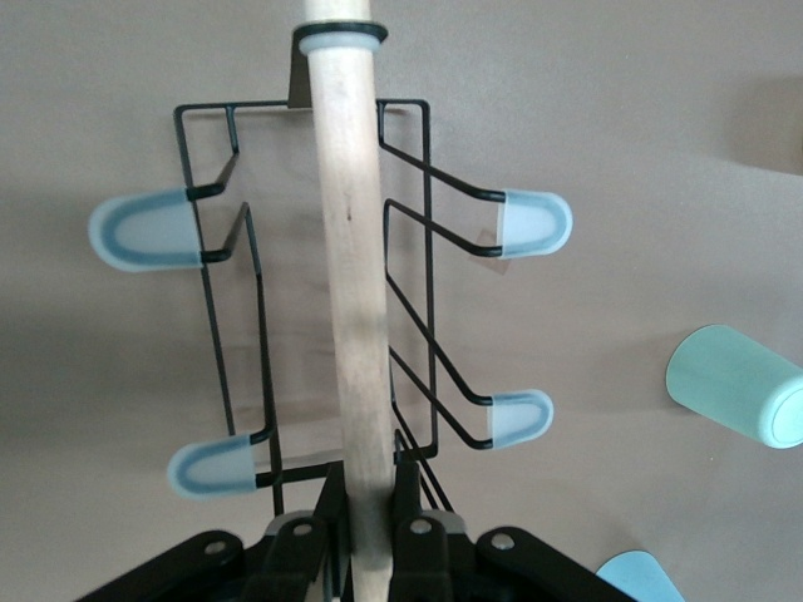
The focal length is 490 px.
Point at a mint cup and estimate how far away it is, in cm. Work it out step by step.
Location: (734, 383)
Edge pixels: (724, 425), (763, 345)
Size in the image = √((763 − 724)² + (425 − 345)²) = 89 px
Real size ≈ 6.7 cm
Distance from the camera = focal length × real size / size in the image = 490 × 6.7 / 89 = 36.9 cm
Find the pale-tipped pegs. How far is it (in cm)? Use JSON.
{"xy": [527, 225], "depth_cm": 13.9}
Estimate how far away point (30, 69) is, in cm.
24.4
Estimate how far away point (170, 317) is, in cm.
29.6
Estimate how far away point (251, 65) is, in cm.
26.6
